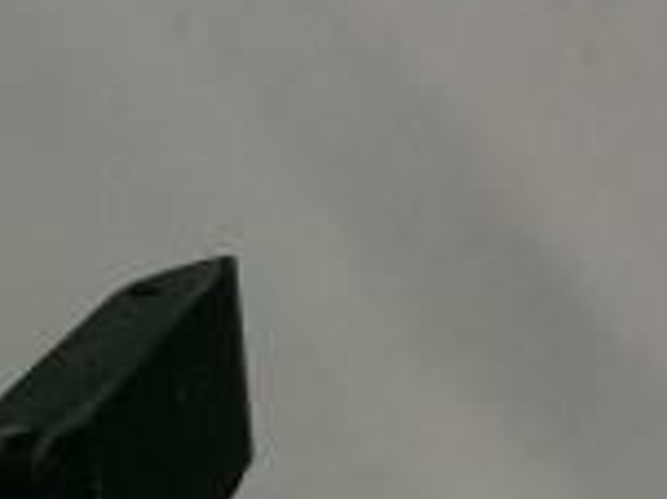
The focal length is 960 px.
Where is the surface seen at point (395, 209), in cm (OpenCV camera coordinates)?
(1.3, -0.8, 18.6)

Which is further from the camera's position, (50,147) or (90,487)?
(50,147)

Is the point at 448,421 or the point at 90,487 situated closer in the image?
the point at 90,487

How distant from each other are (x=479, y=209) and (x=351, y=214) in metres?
0.025

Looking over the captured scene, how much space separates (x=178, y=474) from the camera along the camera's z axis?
87 mm

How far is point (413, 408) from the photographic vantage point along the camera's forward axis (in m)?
0.189

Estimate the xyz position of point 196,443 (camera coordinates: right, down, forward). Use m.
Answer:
(-0.012, 0.018, 0.091)

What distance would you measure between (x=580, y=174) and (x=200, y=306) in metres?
0.107

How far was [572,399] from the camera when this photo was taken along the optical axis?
185 millimetres

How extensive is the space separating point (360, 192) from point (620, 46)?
57 mm

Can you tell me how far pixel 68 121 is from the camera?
19.3 centimetres

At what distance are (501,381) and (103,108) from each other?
92 millimetres

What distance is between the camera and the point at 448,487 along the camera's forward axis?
0.620 ft

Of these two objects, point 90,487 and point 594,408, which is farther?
point 594,408

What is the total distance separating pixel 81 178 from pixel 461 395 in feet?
0.274

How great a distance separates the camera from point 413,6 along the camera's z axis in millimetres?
183

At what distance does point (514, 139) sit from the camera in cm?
18.2

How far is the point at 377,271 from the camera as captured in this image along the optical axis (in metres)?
0.188

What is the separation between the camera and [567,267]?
0.183m

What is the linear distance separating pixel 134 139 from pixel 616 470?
11.3 centimetres

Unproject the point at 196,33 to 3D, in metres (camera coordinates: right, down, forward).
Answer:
(-0.025, -0.041, 0.188)
